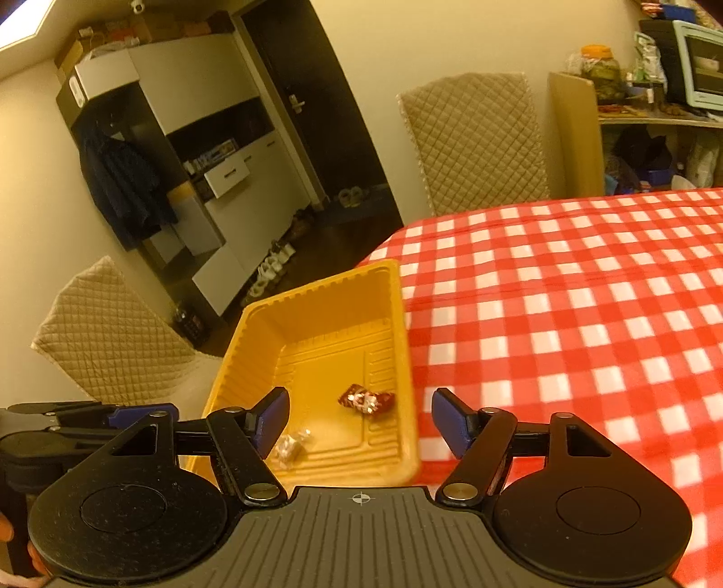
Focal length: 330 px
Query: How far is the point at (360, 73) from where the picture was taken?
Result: Approximately 106 centimeters.
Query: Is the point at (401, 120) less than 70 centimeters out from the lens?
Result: No.
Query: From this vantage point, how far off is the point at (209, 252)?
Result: Approximately 210 centimeters.
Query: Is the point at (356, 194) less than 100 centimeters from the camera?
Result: No.
